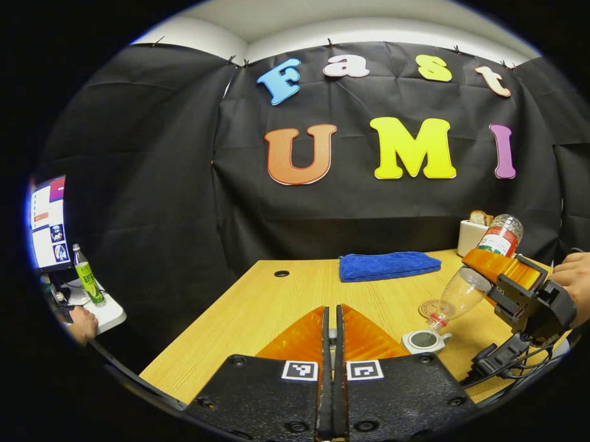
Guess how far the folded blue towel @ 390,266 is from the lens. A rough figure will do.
547 mm
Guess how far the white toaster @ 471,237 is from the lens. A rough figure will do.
495 mm
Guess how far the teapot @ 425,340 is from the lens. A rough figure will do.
194 mm
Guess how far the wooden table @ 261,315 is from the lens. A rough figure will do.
400 mm
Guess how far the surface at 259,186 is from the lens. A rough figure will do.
808 mm
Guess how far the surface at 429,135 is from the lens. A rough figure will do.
588 mm
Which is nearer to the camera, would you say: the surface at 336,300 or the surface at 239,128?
The surface at 336,300
